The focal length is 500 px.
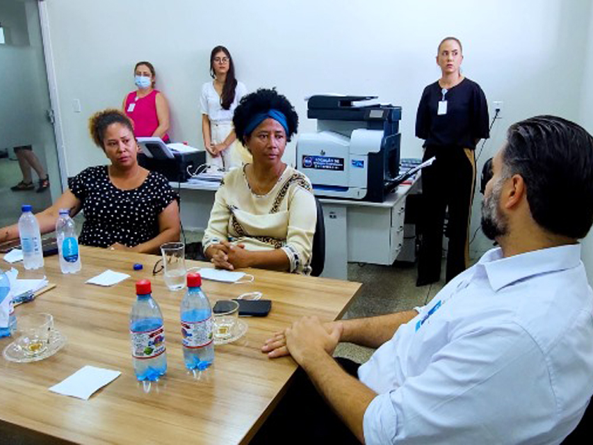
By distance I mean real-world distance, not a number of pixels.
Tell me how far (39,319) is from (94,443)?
54 centimetres

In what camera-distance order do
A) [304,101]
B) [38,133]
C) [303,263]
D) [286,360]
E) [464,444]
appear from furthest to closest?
[38,133], [304,101], [303,263], [286,360], [464,444]

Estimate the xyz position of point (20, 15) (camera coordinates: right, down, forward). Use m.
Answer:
(-2.71, -2.03, 4.95)

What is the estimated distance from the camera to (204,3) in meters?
4.50

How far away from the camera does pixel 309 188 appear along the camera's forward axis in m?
2.04

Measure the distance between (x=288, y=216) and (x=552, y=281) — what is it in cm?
122

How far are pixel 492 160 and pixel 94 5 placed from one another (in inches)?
197

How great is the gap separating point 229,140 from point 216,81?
53 centimetres

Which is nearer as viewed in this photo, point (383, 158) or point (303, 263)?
point (303, 263)

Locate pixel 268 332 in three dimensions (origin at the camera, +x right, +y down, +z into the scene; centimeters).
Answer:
(-7, 28, 128)

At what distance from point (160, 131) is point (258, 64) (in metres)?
1.11

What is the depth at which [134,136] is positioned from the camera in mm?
2342

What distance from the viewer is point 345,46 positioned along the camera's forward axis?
4129mm

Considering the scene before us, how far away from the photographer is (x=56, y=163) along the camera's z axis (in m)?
5.40

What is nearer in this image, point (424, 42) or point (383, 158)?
point (383, 158)

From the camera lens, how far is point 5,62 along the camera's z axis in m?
4.74

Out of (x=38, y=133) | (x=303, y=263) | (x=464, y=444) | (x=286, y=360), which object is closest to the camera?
(x=464, y=444)

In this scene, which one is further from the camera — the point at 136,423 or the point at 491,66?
the point at 491,66

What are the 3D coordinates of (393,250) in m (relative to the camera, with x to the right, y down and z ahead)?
(0.58, 0.17, 3.02)

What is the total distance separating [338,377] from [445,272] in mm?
2724

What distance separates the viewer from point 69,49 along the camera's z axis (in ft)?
16.9

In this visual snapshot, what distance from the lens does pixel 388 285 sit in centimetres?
348

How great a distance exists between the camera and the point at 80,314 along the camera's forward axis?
54.8 inches
